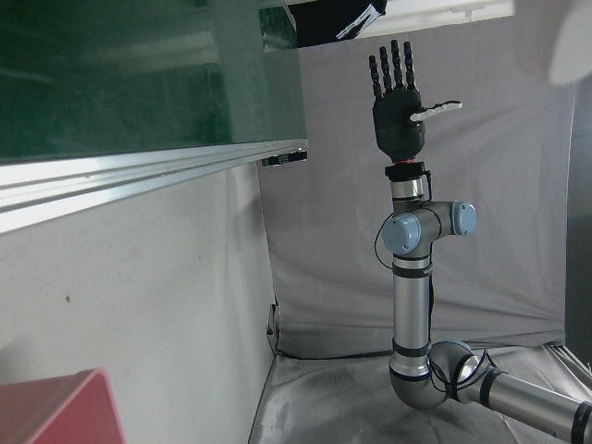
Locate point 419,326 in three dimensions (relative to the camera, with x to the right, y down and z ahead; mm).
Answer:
(259, 223, 905)

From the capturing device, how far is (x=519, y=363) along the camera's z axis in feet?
4.224

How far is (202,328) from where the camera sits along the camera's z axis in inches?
30.91

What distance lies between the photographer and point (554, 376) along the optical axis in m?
1.211

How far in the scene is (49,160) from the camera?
0.140 m

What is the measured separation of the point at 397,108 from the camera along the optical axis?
92.1 cm

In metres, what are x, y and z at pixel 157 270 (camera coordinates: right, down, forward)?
(-0.208, 0.073, 0.635)

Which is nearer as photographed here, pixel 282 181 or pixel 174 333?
pixel 174 333

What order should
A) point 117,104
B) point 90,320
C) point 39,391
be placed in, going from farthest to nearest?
1. point 90,320
2. point 39,391
3. point 117,104

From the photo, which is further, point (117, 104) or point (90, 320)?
point (90, 320)

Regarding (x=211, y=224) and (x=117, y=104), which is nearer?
(x=117, y=104)

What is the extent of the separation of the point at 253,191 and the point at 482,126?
2.310ft

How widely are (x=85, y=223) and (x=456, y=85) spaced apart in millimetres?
1107

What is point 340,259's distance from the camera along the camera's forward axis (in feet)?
4.564

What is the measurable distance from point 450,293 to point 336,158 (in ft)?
1.846

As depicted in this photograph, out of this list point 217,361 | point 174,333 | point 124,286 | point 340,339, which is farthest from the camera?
point 340,339

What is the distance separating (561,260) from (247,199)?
973 mm

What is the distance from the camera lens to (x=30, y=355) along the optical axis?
37.8 cm

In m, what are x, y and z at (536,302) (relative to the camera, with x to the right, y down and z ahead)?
(0.751, 0.255, 1.341)

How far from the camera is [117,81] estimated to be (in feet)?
0.619

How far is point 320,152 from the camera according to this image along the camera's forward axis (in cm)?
132.3

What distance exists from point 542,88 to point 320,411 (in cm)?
109.3

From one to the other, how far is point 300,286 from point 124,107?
1.271m
